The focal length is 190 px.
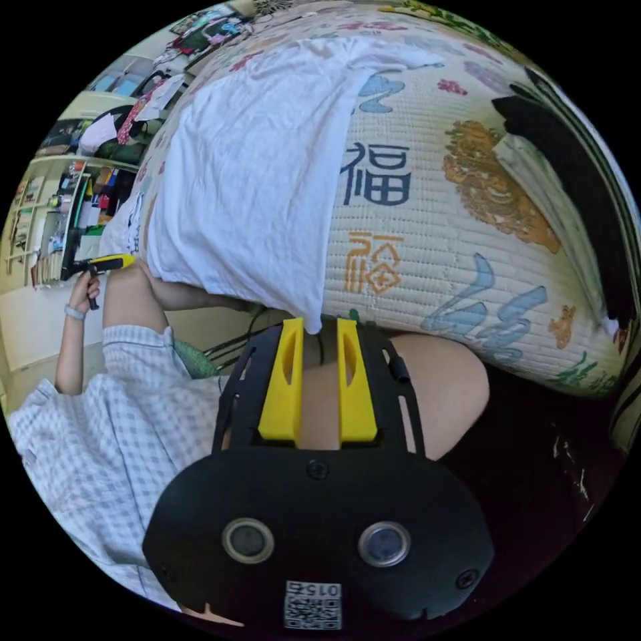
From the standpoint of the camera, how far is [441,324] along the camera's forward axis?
0.596 feet

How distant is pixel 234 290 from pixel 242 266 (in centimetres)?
7.2

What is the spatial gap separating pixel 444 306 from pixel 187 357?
46.4 centimetres

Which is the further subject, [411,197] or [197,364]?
[197,364]

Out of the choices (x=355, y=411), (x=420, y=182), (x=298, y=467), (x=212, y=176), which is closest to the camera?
(x=298, y=467)

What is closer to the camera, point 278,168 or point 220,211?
point 278,168

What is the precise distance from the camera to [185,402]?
23.6 centimetres

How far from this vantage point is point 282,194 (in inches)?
8.30

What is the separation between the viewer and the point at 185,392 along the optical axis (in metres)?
0.252

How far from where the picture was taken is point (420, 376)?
0.162m

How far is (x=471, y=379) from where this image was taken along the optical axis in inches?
6.12

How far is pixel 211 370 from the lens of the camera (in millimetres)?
343

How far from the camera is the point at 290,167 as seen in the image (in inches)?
7.89

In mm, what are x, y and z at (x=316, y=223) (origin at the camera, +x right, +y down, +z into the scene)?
(-3, -117, 203)

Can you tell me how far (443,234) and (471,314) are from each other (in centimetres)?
8.8

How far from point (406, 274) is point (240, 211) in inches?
9.61

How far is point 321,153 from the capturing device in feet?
0.602

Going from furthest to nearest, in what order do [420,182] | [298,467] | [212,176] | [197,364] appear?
[197,364]
[212,176]
[420,182]
[298,467]

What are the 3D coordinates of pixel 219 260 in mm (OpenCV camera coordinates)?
(-171, -108, 287)

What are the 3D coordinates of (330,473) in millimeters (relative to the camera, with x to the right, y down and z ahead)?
(3, 42, 43)

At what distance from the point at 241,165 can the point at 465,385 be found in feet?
1.395

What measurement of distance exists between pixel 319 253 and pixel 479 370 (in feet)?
0.748
